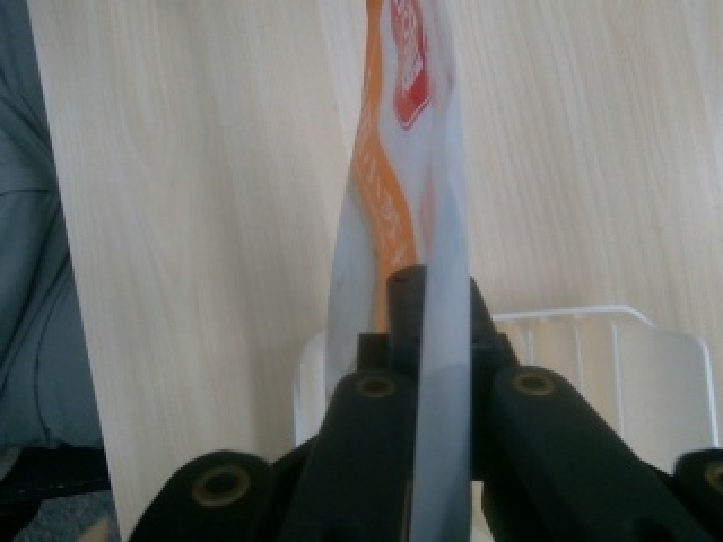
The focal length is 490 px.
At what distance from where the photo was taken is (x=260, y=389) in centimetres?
33.3

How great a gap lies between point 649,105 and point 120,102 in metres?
0.389

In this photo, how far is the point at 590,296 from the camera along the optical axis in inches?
14.14

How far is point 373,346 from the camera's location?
9.1 cm

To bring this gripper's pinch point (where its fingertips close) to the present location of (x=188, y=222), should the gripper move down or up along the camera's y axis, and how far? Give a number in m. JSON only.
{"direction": "up", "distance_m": 0.039}

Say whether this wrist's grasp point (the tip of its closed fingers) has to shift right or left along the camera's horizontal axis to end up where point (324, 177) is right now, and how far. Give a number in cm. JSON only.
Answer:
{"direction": "left", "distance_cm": 3.9}

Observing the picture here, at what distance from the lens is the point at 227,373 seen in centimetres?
33.1

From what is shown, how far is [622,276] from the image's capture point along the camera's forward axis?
0.363 metres

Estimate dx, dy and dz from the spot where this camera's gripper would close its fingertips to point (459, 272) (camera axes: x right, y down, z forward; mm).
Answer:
(3, -6, -32)

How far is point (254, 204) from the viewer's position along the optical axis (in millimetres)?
340

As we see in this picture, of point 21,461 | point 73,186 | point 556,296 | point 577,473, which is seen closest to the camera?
point 577,473

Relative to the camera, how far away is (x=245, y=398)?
33.1cm

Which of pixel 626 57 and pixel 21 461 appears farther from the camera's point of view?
pixel 21 461

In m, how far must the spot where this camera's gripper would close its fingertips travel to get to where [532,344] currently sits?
0.211

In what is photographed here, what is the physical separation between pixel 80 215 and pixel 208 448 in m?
0.175

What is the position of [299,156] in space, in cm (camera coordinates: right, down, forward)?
(-4.3, -7.9, 34.4)

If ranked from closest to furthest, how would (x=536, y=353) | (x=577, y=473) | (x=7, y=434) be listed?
1. (x=577, y=473)
2. (x=536, y=353)
3. (x=7, y=434)

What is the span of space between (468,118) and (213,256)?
0.679 ft

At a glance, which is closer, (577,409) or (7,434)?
(577,409)

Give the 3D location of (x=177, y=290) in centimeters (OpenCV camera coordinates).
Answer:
(-12.2, 1.3, 33.2)

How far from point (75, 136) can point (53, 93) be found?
3.2 cm

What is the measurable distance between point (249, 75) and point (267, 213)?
98 millimetres

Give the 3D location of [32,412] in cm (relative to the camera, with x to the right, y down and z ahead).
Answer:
(-25.9, 11.1, 39.5)

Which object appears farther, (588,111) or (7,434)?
(7,434)

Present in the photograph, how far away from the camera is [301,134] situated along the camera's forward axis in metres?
0.346

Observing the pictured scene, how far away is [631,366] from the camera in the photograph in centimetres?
30.1

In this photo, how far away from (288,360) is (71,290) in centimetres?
19.4
